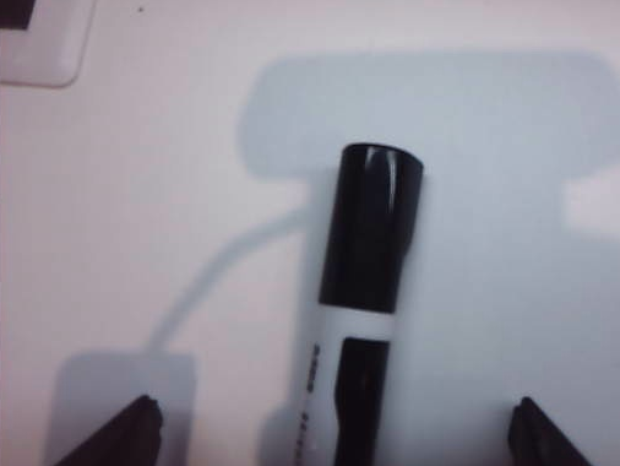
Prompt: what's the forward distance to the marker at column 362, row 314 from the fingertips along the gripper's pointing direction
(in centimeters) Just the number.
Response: 1.3

